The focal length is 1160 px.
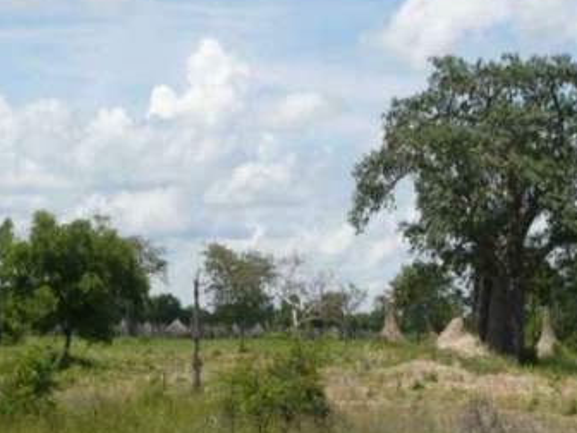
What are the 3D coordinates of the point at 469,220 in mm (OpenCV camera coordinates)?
(5367, 122, 34075)

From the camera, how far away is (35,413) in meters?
12.6

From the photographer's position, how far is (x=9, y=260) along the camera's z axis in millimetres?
30762

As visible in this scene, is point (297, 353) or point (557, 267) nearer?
point (297, 353)

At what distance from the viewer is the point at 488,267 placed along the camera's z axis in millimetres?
36053

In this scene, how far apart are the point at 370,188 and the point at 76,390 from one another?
1855cm

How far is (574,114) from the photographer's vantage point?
34.5m

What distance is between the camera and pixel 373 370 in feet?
95.2

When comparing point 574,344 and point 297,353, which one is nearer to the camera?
point 297,353

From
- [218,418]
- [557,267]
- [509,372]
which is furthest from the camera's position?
[557,267]

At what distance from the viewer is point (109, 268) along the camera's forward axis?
32.1 meters

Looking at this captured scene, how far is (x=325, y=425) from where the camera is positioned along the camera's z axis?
40.5 feet

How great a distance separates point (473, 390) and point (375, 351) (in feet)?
39.4

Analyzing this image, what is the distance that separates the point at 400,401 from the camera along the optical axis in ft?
68.8

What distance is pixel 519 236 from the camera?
3522 centimetres

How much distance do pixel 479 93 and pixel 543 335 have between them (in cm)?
1516

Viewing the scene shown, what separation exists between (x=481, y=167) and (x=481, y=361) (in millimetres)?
5721

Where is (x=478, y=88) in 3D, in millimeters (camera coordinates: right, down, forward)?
(5718, -3860, 34775)

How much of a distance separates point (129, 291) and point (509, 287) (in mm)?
11863

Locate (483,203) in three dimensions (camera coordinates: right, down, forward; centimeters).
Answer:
(574, -39, 3388)

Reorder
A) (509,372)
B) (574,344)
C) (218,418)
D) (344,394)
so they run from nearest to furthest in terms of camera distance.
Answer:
(218,418), (344,394), (509,372), (574,344)

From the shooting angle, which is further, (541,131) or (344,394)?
(541,131)

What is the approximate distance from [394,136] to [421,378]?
10.3 meters
